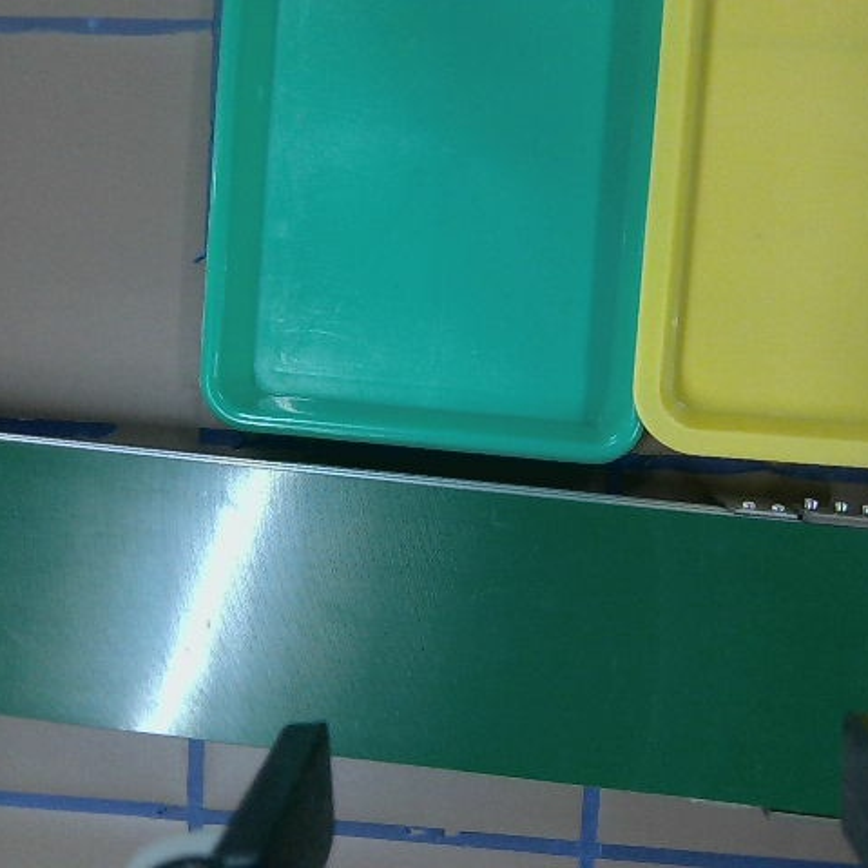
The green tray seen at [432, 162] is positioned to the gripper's left.
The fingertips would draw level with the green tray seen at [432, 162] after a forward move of 14 in.
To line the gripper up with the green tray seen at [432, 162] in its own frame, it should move 2 in to the left and 7 in up.
